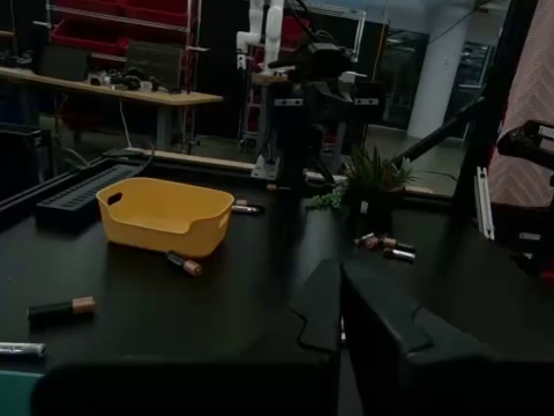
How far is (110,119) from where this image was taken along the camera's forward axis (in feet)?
11.261

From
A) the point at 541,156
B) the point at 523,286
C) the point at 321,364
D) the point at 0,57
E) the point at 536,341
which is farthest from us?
the point at 0,57

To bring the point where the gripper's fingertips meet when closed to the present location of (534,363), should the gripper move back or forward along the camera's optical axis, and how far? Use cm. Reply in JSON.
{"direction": "back", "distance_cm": 7.5}

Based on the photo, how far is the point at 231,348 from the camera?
331 millimetres

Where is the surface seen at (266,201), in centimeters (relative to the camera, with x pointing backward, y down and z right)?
(-68.5, -1.1, -1.9)

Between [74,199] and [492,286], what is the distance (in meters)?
0.590

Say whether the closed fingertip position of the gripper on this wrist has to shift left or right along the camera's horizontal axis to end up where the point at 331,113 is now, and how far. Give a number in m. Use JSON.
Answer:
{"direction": "right", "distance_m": 0.061}

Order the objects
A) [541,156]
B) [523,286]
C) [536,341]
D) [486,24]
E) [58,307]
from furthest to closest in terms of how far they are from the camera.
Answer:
[486,24] > [541,156] > [523,286] > [536,341] > [58,307]

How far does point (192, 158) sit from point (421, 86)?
4.129 m

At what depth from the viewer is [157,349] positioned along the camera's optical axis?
12.64 inches

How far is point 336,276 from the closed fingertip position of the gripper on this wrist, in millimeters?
18

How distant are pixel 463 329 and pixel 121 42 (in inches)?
143.86

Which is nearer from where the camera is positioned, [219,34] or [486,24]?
[219,34]

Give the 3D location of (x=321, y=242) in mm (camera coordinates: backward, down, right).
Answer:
(-554, 51, 67)

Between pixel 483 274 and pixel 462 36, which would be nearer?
pixel 483 274

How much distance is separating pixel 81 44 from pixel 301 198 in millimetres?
3425

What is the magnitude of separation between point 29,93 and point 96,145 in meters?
0.730

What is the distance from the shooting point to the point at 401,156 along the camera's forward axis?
2.310 ft

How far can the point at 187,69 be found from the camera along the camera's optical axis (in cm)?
335.0

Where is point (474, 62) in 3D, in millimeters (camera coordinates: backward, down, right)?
(-4097, -1656, 2262)

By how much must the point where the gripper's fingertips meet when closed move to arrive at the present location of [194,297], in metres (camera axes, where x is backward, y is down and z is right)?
(-0.285, 0.073, -0.103)

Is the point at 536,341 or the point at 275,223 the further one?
the point at 275,223

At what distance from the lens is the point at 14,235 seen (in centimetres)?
47.4

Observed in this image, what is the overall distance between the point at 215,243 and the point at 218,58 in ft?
10.957

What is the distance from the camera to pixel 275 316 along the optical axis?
0.380 meters

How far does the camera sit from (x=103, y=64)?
10.478 ft

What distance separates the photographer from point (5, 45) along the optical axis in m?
3.410
